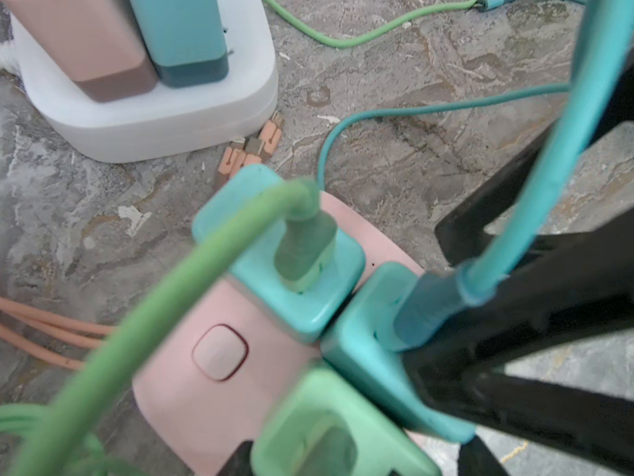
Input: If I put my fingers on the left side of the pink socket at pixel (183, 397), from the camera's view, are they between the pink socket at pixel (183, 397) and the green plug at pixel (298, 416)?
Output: no
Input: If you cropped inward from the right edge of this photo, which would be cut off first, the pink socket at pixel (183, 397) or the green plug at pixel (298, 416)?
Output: the green plug
